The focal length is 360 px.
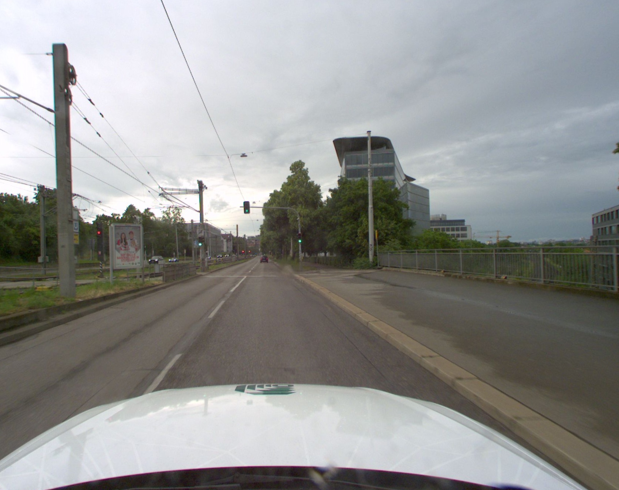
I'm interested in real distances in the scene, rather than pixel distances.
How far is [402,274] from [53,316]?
1766 cm

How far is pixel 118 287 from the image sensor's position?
12.3 m

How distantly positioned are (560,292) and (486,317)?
17.6ft

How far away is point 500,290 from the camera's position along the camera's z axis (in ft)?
41.4

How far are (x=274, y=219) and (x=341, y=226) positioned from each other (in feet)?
24.3

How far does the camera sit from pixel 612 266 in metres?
10.6

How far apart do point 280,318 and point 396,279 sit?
36.1 feet

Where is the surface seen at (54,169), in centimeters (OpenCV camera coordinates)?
(-705, -207, 898)

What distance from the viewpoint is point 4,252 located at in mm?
39097

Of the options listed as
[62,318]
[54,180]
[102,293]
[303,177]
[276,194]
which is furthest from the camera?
[276,194]

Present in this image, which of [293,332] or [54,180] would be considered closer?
[293,332]

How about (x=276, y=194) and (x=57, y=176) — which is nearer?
(x=57, y=176)

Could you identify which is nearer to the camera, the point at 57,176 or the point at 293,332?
the point at 293,332

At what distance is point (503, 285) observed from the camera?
14154 millimetres

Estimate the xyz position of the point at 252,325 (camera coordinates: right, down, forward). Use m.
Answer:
(-1.26, 1.68, 7.48)

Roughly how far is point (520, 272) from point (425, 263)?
24.4 ft

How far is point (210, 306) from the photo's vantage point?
9858 mm

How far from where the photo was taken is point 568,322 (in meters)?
7.46

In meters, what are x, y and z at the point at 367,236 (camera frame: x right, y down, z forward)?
(4.64, -0.72, 31.40)

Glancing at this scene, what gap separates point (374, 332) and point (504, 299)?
5465 millimetres

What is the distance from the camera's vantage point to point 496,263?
15169mm

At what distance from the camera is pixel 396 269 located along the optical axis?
25229mm

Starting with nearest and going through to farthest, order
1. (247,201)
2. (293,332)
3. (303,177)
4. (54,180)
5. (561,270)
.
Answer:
(293,332)
(54,180)
(561,270)
(247,201)
(303,177)
